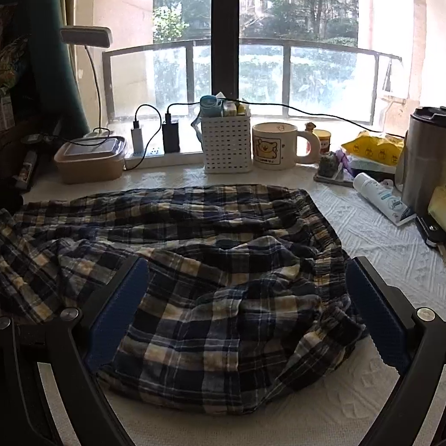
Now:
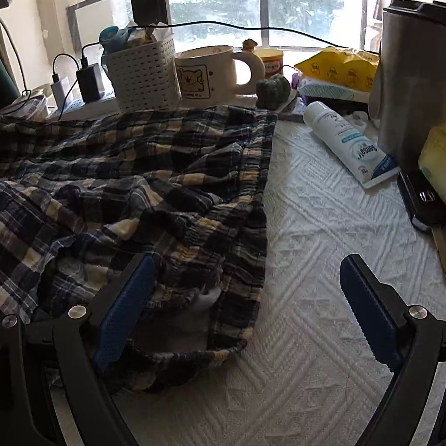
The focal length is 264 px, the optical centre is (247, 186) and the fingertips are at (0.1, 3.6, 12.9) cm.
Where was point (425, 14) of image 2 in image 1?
[434, 122]
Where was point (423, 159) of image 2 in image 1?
[430, 207]
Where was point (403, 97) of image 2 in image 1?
[419, 171]
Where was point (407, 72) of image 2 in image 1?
[421, 156]
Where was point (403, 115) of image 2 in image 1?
[419, 181]
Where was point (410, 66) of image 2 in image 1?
[424, 151]
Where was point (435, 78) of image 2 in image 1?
[439, 157]
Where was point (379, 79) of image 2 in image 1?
[403, 160]
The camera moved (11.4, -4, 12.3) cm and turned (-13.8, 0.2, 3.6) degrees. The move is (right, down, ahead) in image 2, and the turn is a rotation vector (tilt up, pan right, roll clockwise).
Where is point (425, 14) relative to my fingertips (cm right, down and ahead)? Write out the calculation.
Same point in image 1: (434, 122)
Lens distortion: too large to triangulate
Estimated depth: about 13.5 cm
Right of the camera: about 13.8 cm
Down from the camera: about -13.3 cm
Offset = (right, down, depth) - fingertips = (13.8, -13.3, 13.5) - (0.1, 3.6, 12.9) = (13.7, -16.9, 0.6) cm
Between the fingers? no
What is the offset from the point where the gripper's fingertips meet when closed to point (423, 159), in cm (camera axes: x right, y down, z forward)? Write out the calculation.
Same point in image 1: (430, 207)
Lens distortion: too large to triangulate
Estimated depth: about 18.8 cm
Right of the camera: about 15.1 cm
Down from the camera: about -2.3 cm
Offset = (right, down, depth) - fingertips = (15.1, -2.3, 18.8) - (0.1, 3.6, 12.9) = (15.0, -5.9, 5.9) cm
Between the fingers? no
